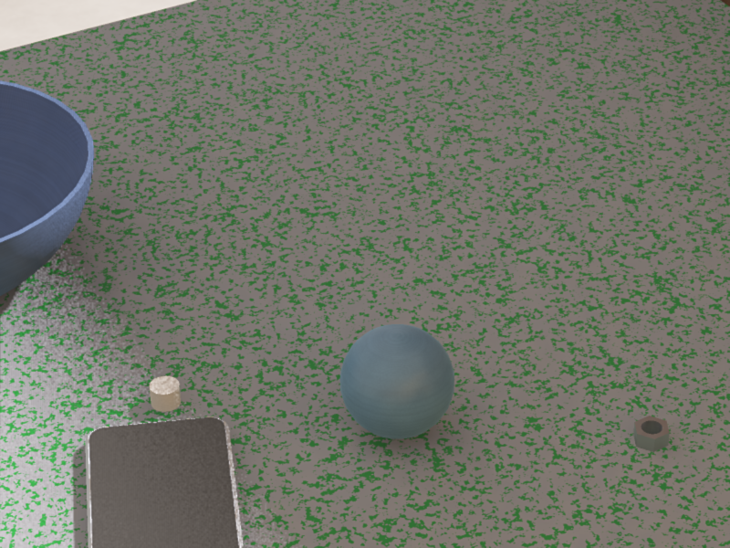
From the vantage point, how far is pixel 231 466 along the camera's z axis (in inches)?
39.24

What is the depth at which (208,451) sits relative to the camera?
1.005m

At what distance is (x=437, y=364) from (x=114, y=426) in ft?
0.542

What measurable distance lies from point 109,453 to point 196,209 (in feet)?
0.762

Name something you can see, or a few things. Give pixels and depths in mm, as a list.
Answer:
- ball (397, 381): 987 mm
- cap (164, 394): 1038 mm

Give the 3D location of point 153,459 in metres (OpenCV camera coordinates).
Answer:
(-0.103, 0.091, 1.001)

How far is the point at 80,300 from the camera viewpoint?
112.6 cm

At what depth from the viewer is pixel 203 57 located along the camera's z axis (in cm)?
134.9

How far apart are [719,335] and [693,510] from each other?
0.142 meters

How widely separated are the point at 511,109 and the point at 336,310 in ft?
0.781

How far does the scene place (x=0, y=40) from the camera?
306.2 centimetres

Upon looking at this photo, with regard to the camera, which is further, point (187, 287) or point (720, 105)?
point (720, 105)

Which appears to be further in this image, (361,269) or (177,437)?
(361,269)

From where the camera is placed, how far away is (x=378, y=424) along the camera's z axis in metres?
0.998

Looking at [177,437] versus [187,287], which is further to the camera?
[187,287]

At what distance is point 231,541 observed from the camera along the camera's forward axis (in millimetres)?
952

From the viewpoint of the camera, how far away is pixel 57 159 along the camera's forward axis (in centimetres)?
117.1

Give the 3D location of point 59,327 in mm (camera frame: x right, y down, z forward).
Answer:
(-164, 29, 1106)
